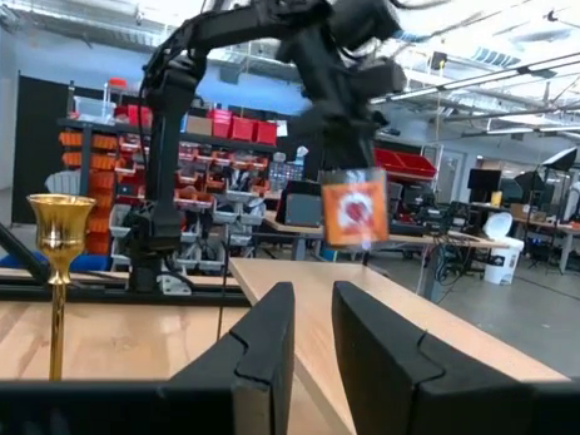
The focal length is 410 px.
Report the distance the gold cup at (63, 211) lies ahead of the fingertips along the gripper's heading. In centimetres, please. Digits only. 10
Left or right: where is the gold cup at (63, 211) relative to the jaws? left
